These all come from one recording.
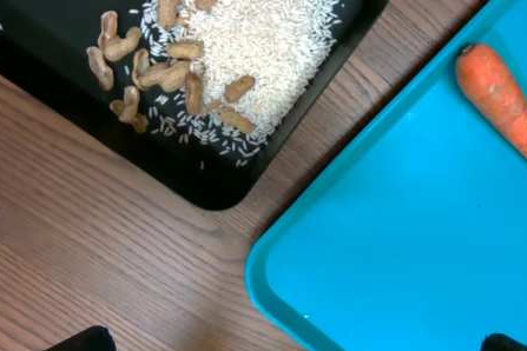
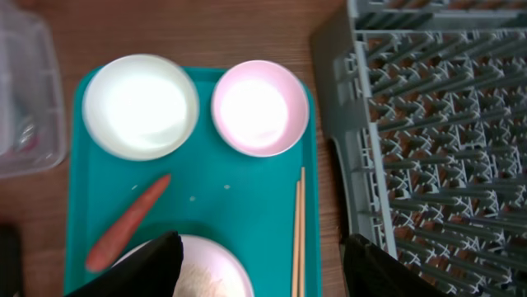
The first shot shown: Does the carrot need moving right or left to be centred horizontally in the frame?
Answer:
left
